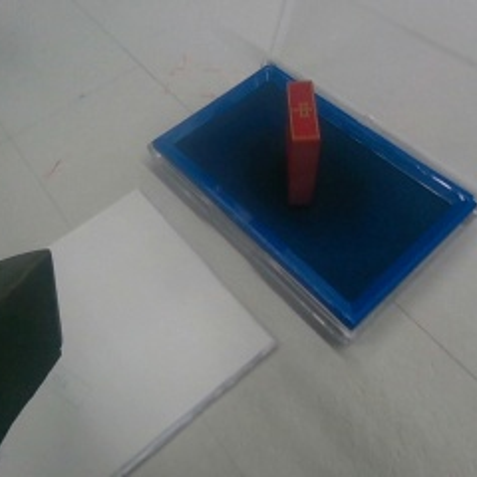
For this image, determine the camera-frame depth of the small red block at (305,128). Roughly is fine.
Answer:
16 cm
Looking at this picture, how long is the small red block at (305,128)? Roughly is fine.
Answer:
5 cm
